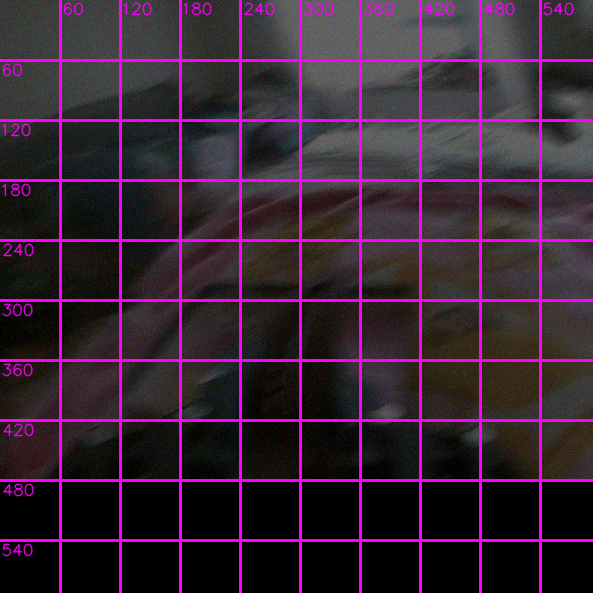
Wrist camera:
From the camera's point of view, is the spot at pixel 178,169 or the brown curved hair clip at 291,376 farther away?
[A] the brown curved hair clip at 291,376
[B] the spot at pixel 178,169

[B]

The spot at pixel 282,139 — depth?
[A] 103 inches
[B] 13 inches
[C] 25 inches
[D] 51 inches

[D]

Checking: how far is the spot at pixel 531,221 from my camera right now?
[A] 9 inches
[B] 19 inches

[B]

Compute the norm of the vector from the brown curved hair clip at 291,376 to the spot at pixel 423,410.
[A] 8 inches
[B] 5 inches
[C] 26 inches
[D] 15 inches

[A]

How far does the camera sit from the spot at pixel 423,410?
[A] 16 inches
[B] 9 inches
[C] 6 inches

[B]

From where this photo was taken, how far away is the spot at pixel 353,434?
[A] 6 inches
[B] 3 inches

[B]

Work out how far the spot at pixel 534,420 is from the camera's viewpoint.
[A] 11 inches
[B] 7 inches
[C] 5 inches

[B]

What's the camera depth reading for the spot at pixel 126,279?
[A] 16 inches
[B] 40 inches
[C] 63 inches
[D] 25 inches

[D]

